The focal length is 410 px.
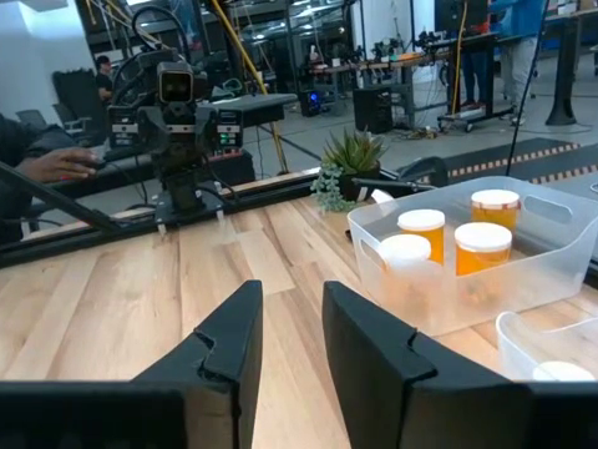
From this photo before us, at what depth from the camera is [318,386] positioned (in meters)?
0.326

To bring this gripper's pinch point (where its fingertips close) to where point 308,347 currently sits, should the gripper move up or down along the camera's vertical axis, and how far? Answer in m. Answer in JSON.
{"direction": "down", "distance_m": 0.093}

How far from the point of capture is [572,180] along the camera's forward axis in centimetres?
288.5

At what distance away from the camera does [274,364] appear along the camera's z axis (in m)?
0.355

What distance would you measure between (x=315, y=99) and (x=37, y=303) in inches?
189.20

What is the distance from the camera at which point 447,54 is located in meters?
4.209

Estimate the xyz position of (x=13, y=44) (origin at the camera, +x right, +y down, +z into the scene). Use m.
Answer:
(-2.854, -1.803, 3.747)

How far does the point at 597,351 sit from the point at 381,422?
0.879 ft

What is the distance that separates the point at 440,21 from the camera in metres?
4.205

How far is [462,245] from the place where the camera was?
369 mm

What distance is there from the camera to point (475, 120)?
455.2 cm

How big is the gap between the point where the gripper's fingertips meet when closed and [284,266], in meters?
0.418

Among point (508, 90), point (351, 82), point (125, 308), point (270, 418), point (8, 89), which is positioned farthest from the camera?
point (351, 82)

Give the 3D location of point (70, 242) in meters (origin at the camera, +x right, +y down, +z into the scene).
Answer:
(-0.408, 0.032, 0.680)

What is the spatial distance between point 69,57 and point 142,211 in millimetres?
4135

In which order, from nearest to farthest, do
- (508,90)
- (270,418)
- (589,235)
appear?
(270,418) → (589,235) → (508,90)

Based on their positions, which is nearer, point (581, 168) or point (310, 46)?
point (581, 168)

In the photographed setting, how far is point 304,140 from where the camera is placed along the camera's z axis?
492.5cm

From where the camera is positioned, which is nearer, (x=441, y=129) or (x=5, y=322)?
(x=5, y=322)

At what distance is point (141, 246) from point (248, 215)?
0.193 metres

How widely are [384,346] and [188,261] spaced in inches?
21.15

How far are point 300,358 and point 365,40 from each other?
4709mm

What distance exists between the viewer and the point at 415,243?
381 millimetres

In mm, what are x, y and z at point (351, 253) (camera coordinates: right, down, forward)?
(67, 38, 531)

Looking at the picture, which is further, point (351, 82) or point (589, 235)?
point (351, 82)

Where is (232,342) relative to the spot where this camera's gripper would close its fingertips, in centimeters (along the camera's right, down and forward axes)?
(-1.2, 0.1, -4.1)

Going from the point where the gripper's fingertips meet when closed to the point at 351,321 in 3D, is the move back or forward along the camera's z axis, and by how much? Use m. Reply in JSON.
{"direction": "back", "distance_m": 0.027}
